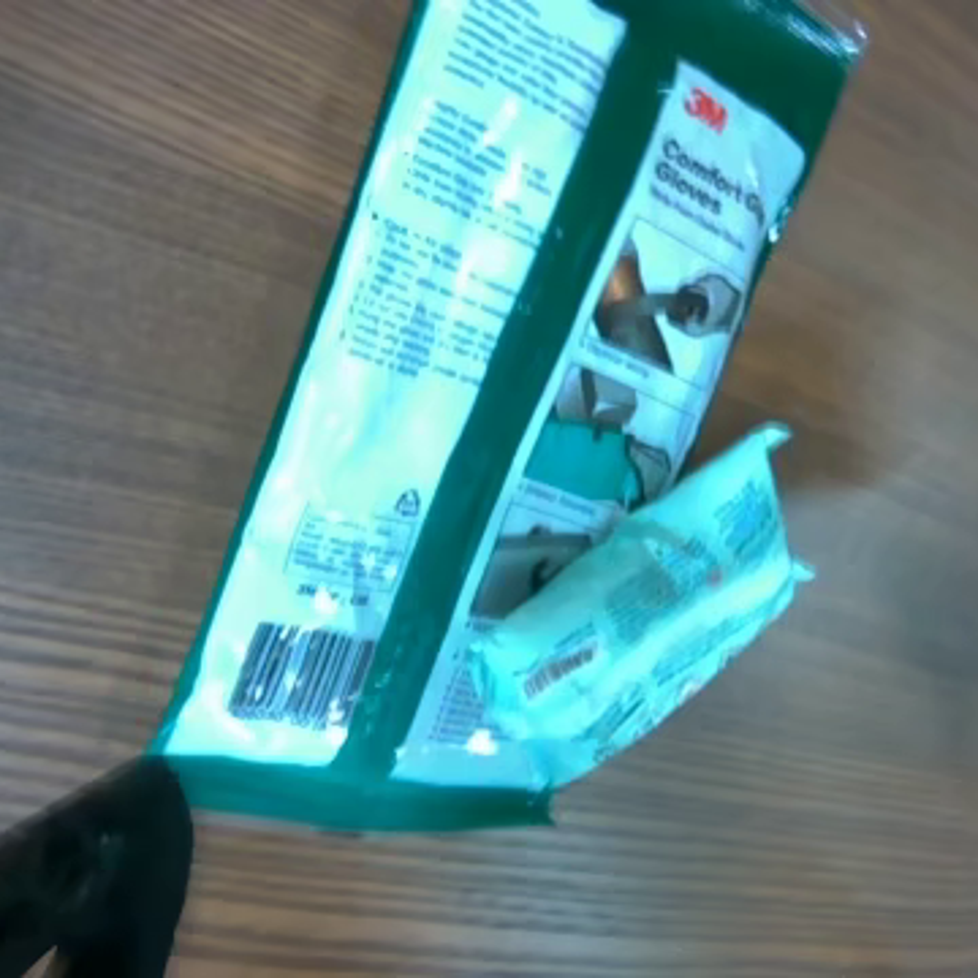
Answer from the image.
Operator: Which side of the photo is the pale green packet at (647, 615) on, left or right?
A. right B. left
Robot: A
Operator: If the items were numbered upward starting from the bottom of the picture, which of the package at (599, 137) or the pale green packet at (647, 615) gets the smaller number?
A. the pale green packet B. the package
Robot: A
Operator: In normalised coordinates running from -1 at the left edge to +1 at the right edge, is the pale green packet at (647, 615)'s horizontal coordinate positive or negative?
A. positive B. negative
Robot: A
